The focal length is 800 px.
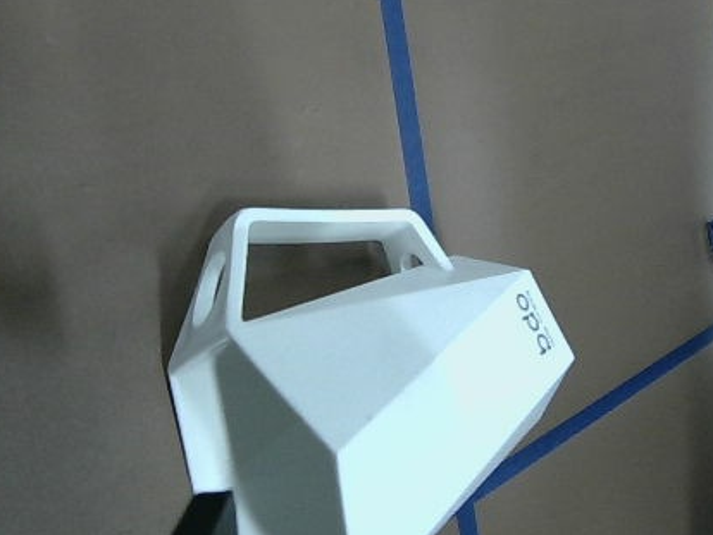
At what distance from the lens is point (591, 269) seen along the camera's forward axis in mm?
367

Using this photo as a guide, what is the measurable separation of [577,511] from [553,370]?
0.519 ft

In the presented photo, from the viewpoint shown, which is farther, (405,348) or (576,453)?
(576,453)

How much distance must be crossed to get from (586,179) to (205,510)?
0.267m

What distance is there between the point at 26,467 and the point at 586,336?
24.5cm

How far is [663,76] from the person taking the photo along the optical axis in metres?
0.388

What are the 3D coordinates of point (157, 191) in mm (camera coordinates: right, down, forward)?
(-57, -22, 236)

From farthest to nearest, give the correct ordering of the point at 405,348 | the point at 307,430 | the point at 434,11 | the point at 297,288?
1. the point at 434,11
2. the point at 297,288
3. the point at 405,348
4. the point at 307,430

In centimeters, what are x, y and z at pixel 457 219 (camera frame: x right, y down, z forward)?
(4.0, -1.9, 31.1)

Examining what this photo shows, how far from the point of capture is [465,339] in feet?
0.752

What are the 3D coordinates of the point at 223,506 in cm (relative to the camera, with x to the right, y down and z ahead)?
(-2.3, 4.1, 14.3)

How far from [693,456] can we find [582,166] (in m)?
0.196

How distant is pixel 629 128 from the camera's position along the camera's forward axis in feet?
1.230

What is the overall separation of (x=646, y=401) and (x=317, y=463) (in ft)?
0.879

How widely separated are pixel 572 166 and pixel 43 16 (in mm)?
228

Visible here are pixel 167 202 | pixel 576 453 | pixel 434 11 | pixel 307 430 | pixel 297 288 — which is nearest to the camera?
pixel 307 430

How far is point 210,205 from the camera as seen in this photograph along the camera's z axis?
247 millimetres

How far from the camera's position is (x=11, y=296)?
216 mm

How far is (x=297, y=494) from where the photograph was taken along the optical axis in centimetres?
20.5

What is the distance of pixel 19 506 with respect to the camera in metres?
0.224

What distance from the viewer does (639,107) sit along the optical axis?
0.378 meters

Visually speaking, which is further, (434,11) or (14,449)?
(434,11)

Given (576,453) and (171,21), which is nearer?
(171,21)
